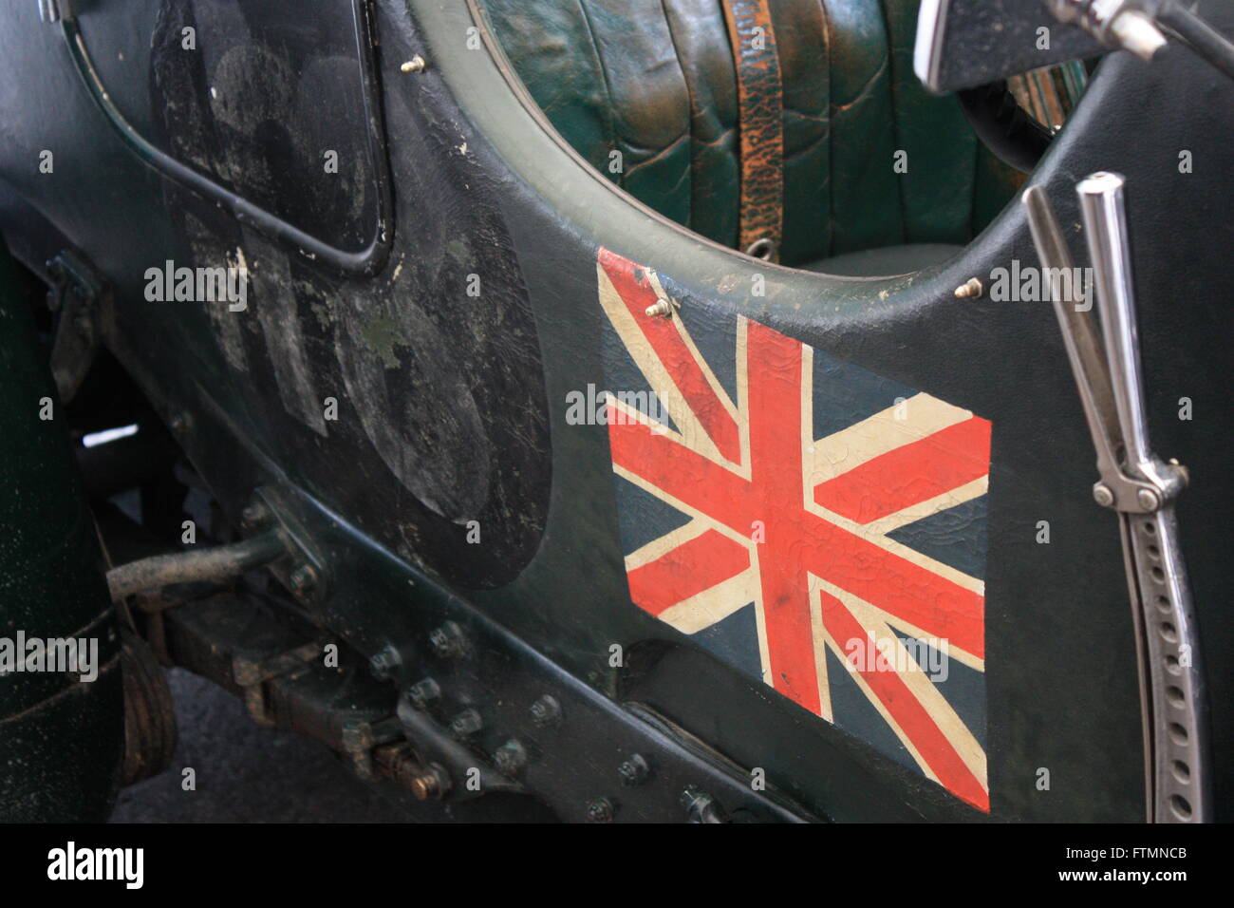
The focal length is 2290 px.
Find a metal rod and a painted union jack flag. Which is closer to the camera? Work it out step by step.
Metal rod: pixel (1115, 304), depth ≈ 113.2 cm
Painted union jack flag: pixel (803, 521), depth ≈ 138.2 cm
Compare the depths: 113.2 < 138.2
Closer: metal rod
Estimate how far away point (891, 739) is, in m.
1.398
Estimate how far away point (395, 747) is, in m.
1.840
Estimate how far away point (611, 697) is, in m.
1.595
